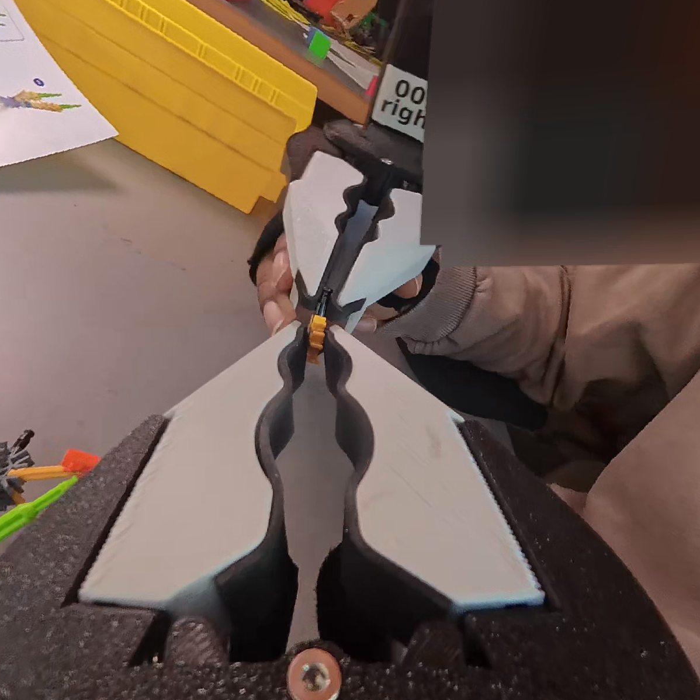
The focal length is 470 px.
The grey tabletop at (16, 304) lies at roughly 23.9 centimeters from the camera.
The small orange plastic connector at (315, 332) lies at roughly 14.1 centimeters from the camera.
The spot at pixel (600, 405) lies at roughly 44.7 centimeters from the camera.
The spot at pixel (579, 478) lies at roughly 41.8 centimeters from the camera.
The spot at pixel (242, 553) lies at roughly 6.7 centimeters from the camera.
The spot at pixel (399, 276) lies at roughly 17.6 centimeters from the camera.
Seen from the camera, the spot at pixel (249, 316) lies at a depth of 34.6 centimeters.
Seen from the camera, of the spot at pixel (482, 376) and the spot at pixel (318, 499) the further one is the spot at pixel (482, 376).
